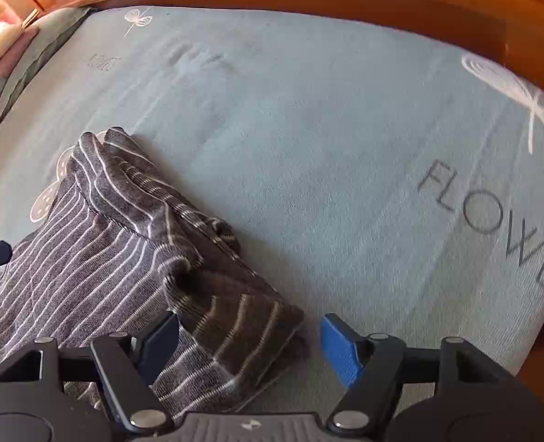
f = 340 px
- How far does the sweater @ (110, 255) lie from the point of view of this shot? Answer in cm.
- Depth: 22.4 cm.
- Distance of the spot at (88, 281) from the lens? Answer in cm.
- It's 22.2 cm away.
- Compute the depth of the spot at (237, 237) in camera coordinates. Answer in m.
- 0.224 m from the camera.
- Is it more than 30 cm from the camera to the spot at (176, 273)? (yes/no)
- no
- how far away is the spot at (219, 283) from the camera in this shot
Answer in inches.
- 6.1 in or so.
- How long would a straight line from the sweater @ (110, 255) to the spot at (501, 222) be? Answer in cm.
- Close to 25.3 cm.
